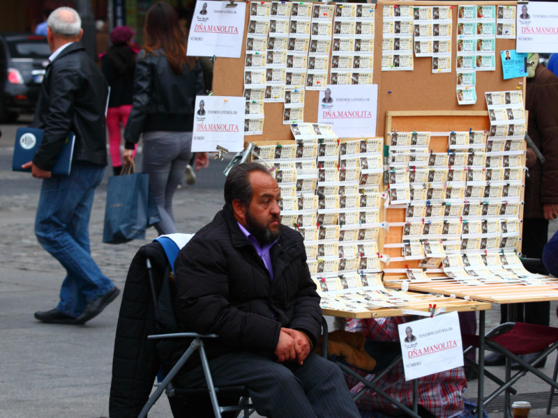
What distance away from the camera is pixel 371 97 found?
9164 mm

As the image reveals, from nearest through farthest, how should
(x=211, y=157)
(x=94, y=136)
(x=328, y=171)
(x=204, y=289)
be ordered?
(x=204, y=289), (x=328, y=171), (x=94, y=136), (x=211, y=157)

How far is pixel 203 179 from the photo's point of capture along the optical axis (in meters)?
27.8

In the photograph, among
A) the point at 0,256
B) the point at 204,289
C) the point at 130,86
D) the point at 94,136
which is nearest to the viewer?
the point at 204,289

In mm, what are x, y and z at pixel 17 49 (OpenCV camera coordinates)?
(-5585, -3414, 39125)

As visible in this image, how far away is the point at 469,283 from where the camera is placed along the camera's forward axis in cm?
930

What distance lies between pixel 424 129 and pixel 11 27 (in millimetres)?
49184

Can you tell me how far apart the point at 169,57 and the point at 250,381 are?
7098mm

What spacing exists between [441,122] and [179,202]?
13.7 metres

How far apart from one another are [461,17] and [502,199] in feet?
3.39

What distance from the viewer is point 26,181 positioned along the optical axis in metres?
26.5

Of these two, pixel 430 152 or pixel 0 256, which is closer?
pixel 430 152

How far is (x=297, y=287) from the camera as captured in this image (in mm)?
7867

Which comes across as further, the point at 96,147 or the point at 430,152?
the point at 96,147

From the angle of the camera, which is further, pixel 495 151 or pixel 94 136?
pixel 94 136

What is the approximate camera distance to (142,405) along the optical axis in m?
7.76

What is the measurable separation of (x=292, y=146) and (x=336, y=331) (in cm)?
90

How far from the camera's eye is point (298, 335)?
7.52 m

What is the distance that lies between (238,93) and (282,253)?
1.15 metres

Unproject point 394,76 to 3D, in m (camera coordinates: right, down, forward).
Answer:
(0.59, -0.67, 9.36)

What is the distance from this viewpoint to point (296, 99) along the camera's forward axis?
29.1 ft

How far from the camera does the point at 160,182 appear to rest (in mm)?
14312

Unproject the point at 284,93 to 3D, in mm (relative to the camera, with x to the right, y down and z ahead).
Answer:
(29, -558, 8820)
